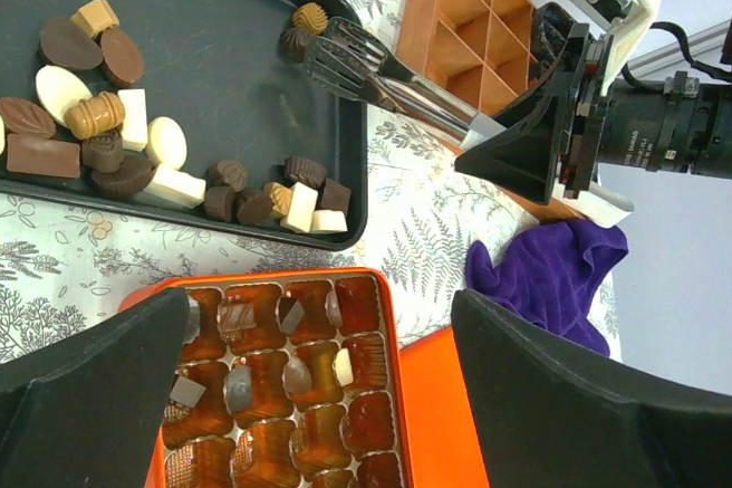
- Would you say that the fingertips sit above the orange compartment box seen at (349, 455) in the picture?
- yes
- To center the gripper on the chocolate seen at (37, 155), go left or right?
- left
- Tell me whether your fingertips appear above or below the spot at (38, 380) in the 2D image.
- above
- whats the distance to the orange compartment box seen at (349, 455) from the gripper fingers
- 22.6cm
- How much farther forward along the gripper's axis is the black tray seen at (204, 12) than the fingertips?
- 29.0cm
